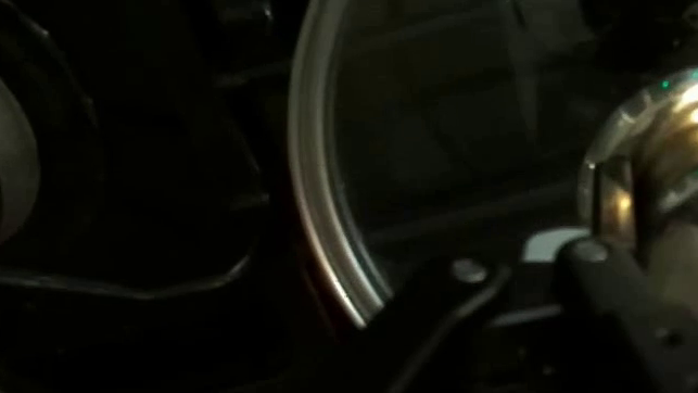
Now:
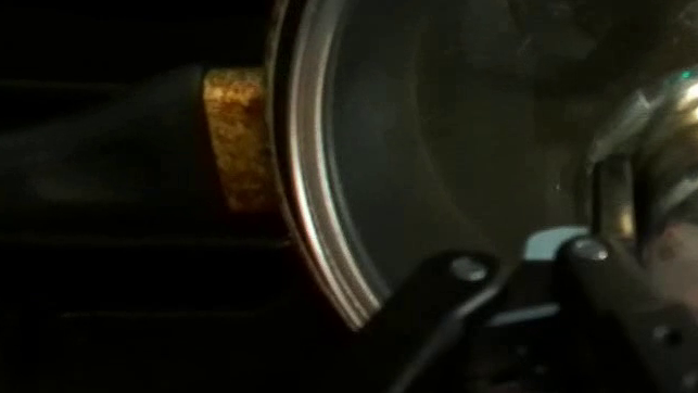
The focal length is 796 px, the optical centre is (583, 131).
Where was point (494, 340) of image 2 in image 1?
on the gripper
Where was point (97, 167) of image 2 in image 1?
out of view
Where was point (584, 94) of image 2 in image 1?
moved
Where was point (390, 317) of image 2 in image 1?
on the gripper
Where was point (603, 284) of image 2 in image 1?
on the gripper
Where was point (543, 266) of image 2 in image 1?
on the gripper
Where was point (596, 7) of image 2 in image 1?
moved
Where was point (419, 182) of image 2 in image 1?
moved
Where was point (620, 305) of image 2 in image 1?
on the gripper
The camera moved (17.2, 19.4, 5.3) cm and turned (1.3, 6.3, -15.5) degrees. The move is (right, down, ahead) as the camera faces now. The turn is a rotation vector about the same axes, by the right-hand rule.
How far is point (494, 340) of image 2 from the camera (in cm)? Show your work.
Same point in image 1: it moves with the camera, so can't triangulate
Estimated depth ≈ 11.3 cm
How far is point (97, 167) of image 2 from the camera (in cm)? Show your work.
Same point in image 1: out of view, so can't triangulate
Estimated depth ≈ 19.0 cm
